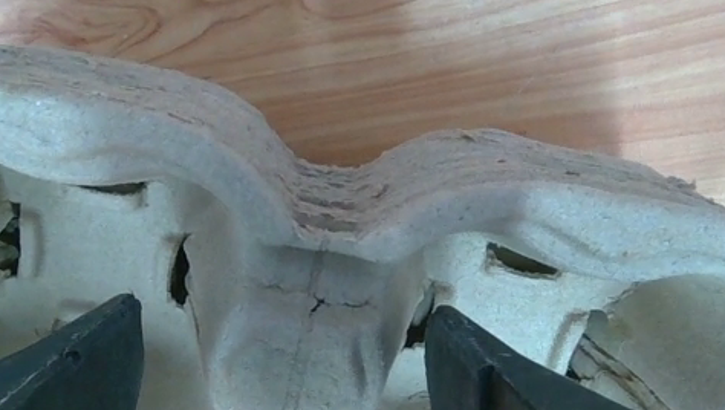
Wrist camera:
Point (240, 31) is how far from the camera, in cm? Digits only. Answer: 18.8
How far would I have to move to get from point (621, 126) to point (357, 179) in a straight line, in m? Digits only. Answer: 0.100
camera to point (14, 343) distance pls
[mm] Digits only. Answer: 171
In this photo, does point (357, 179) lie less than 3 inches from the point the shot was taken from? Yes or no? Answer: no
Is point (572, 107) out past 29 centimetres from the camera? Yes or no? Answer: no
